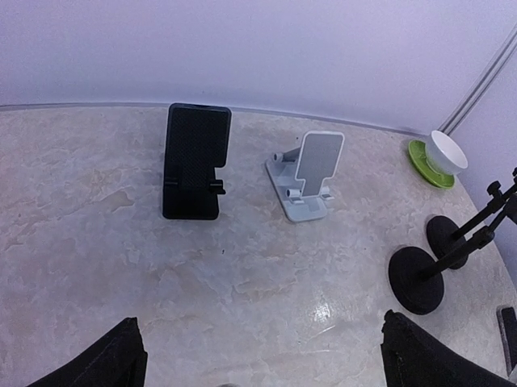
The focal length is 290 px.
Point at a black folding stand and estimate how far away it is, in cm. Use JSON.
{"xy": [198, 129], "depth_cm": 29.5}
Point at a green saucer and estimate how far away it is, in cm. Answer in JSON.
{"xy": [444, 181], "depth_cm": 56.7}
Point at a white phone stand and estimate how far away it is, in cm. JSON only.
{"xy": [299, 171], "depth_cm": 35.6}
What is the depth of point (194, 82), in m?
0.471
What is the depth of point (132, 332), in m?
0.087
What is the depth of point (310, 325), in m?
0.304
